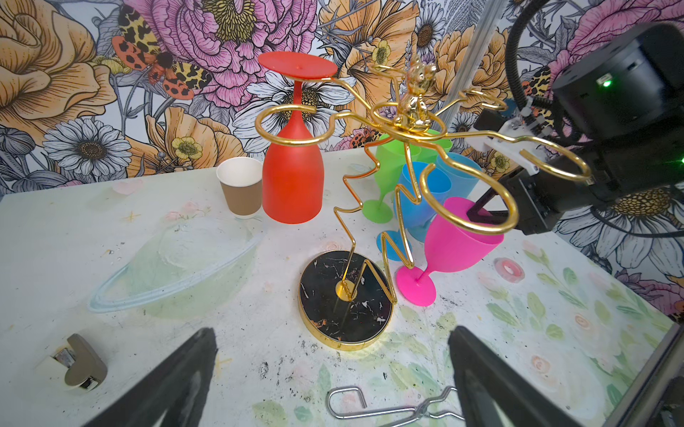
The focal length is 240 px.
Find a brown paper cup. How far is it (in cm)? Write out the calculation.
Location: (238, 171)
Opposite edges: (238, 216), (239, 157)
Size in the image = √((239 − 238)² + (216 − 157)²) = 59 px
Physical size ≈ 11.1 cm
Depth = focal length × physical size / size in the image = 240 × 11.1 / 59 = 45.2 cm
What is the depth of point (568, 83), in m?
0.203
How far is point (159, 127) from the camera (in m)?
0.519
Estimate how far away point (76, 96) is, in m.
0.433
